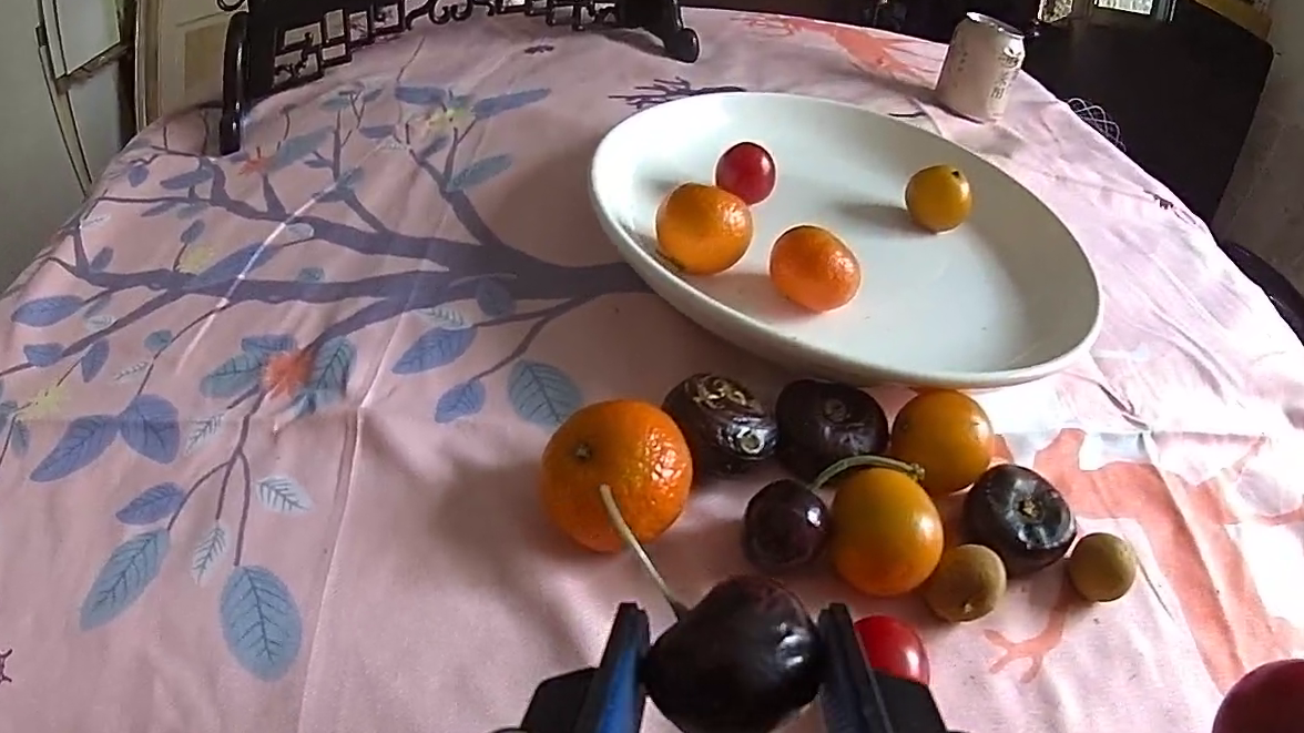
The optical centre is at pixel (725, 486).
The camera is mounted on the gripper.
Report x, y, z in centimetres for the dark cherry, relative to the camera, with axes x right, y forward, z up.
[0.1, 10.5, -3.6]
